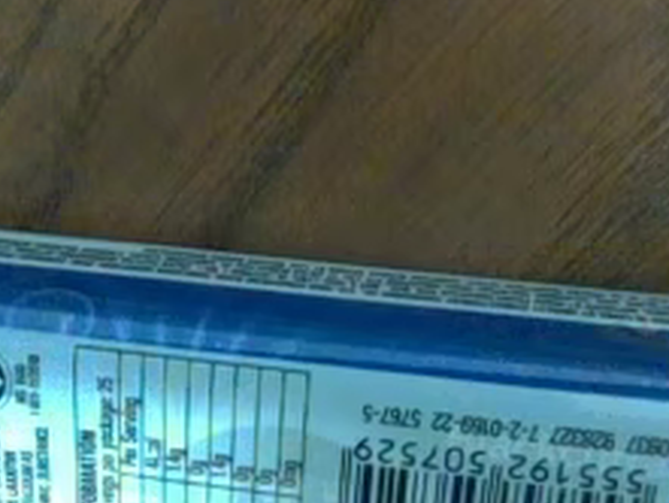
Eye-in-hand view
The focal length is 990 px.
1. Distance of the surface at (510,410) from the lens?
roughly 0.080 m
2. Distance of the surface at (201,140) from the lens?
roughly 0.097 m
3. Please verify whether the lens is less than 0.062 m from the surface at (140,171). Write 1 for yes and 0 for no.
0
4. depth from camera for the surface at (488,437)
roughly 0.081 m
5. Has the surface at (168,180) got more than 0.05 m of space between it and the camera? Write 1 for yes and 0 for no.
1
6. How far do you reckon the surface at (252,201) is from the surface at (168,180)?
roughly 0.009 m
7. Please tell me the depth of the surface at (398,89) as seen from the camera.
roughly 0.093 m
